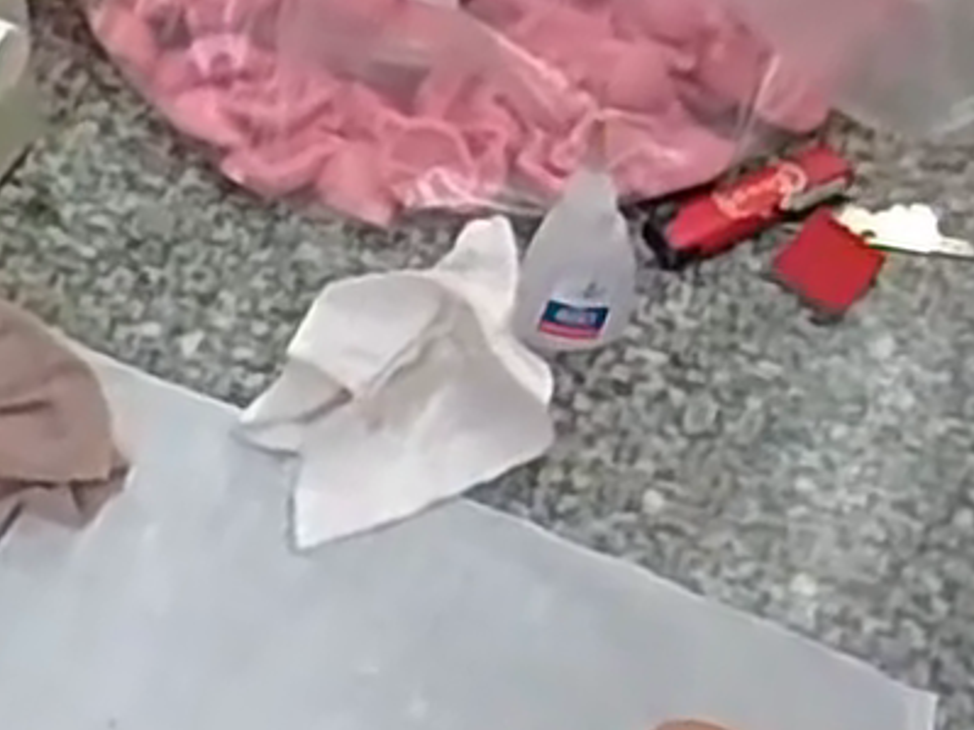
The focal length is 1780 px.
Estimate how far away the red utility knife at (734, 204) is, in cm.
59.7
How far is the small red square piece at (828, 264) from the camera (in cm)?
58.3
